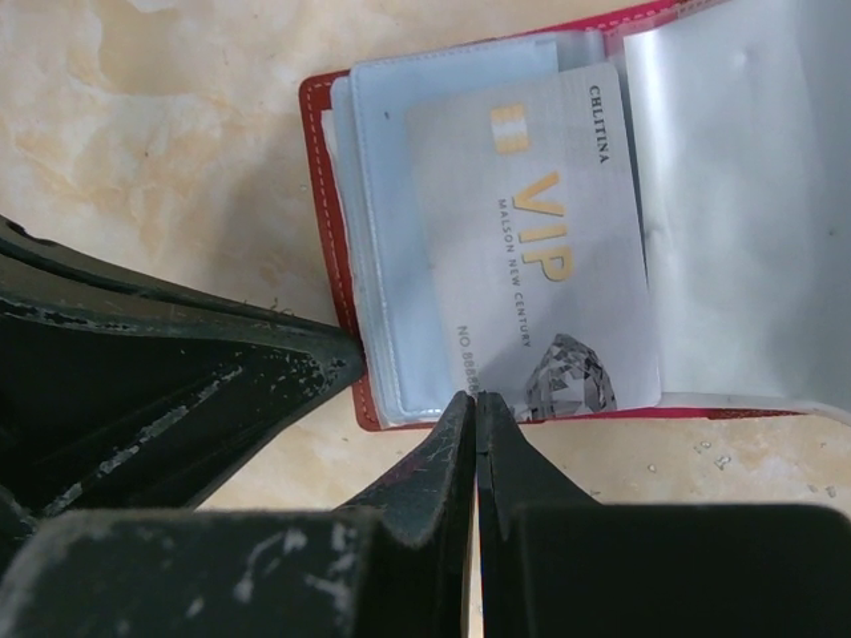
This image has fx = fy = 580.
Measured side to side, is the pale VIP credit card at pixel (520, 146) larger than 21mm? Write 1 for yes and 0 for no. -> 1
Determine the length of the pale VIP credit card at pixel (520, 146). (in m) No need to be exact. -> 0.08m
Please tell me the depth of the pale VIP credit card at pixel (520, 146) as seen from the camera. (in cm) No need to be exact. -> 14cm
